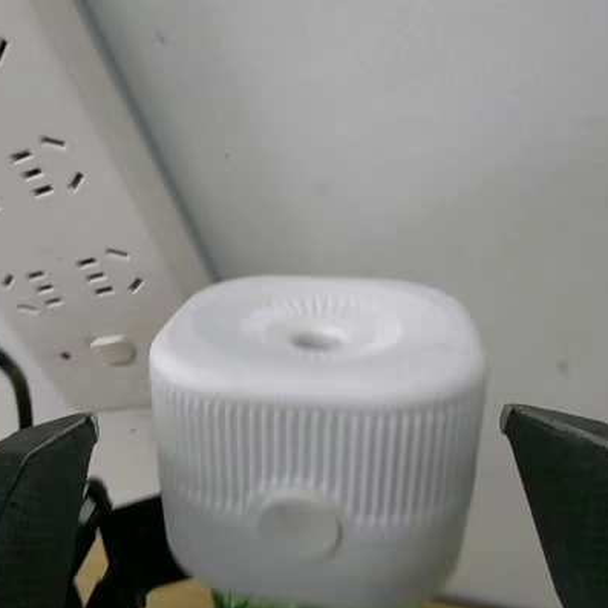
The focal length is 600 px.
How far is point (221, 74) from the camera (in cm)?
18.2
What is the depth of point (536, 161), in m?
0.166
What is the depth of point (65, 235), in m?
0.214
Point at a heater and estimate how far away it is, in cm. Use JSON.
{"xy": [319, 437], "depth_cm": 8.8}
